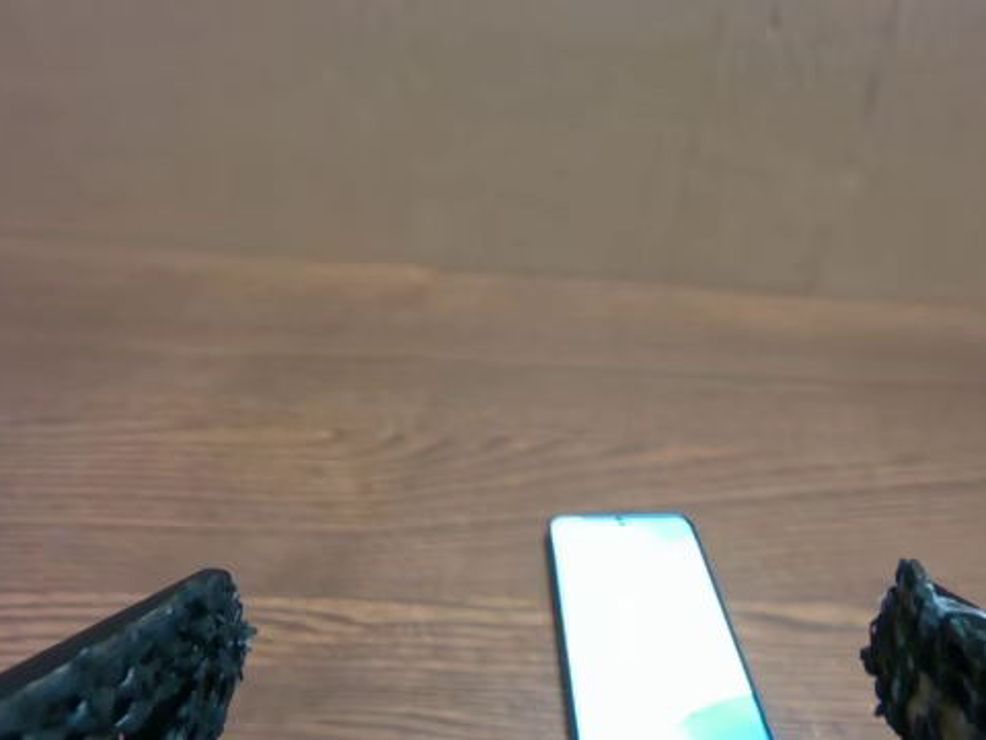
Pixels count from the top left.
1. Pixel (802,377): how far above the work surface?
Relative to the work surface, the height of pixel (802,377) is 0.0 centimetres.
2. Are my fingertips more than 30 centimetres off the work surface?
No.
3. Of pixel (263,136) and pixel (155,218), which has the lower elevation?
The one that's lower is pixel (155,218).
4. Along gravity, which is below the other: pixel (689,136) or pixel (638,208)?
Of pixel (689,136) and pixel (638,208), pixel (638,208) is lower.
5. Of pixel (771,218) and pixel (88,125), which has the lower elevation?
The one that's lower is pixel (771,218).
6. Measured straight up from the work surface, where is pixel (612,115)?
Pixel (612,115) is 14.4 centimetres above the work surface.
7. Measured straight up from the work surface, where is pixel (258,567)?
Relative to the work surface, the height of pixel (258,567) is 0.0 centimetres.
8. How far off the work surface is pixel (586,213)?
Measured up from the work surface, pixel (586,213) is at 5.9 centimetres.
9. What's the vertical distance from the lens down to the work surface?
The lens's height over the work surface is 24.8 centimetres.
